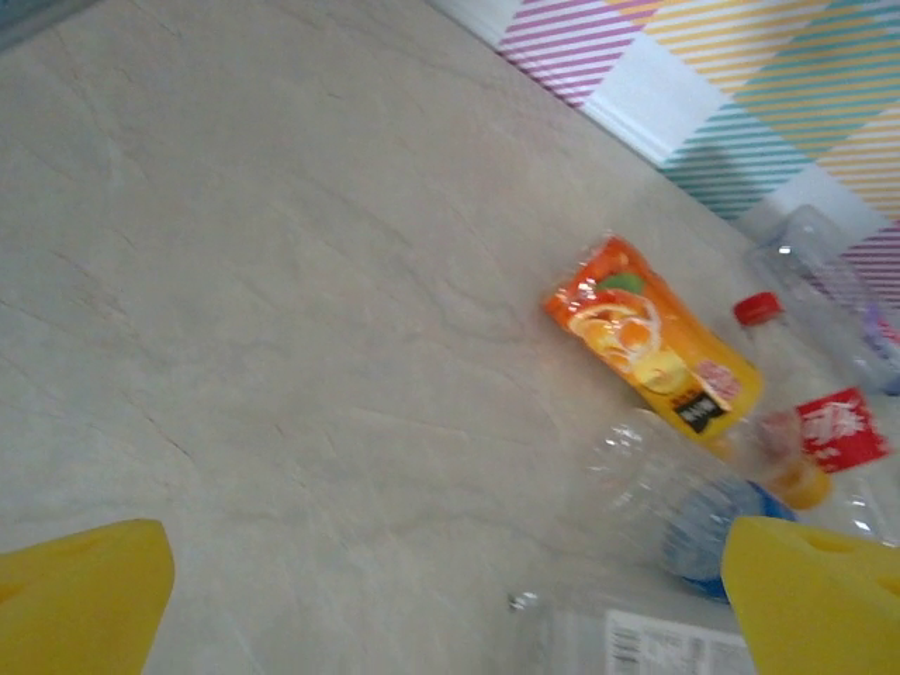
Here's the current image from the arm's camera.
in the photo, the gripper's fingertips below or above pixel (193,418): Below
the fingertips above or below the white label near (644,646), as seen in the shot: Above
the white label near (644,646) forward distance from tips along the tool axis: 8.0 cm
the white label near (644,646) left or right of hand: Right
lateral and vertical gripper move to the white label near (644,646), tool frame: Right: 8.4 cm / down: 14.2 cm
